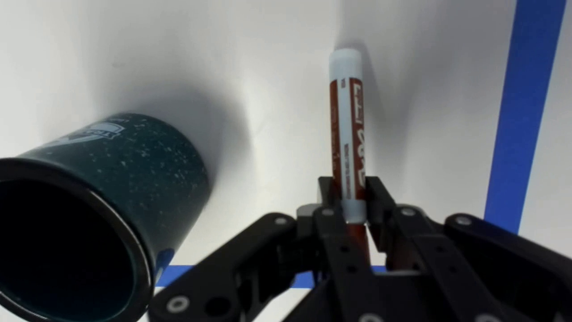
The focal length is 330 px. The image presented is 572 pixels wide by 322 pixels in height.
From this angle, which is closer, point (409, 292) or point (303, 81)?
point (409, 292)

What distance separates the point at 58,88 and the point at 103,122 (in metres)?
0.052

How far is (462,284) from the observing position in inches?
3.21

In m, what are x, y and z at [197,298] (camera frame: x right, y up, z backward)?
(-0.023, -0.035, -0.084)

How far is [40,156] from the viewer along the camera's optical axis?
145 millimetres

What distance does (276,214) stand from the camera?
0.403ft

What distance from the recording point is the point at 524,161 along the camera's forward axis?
0.648ft

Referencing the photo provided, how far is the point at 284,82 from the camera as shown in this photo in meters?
0.200

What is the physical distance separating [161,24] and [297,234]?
15.1cm

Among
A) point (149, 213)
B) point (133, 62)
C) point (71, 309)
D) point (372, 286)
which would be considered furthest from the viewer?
point (133, 62)

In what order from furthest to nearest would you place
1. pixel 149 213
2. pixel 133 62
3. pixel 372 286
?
pixel 133 62 → pixel 149 213 → pixel 372 286

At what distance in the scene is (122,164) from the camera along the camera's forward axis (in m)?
0.164

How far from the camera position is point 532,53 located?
173 mm

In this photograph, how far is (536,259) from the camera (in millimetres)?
99

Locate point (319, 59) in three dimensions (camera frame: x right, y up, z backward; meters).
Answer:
(0.018, 0.061, -0.192)

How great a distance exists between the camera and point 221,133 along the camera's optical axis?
22.0 centimetres

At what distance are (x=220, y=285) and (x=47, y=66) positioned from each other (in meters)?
0.207

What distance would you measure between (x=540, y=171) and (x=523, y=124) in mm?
34

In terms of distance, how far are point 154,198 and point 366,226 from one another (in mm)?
108

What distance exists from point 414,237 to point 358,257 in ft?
0.078

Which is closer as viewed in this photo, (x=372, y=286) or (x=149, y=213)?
(x=372, y=286)

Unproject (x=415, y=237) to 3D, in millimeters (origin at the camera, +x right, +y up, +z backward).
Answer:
(41, -24, -105)
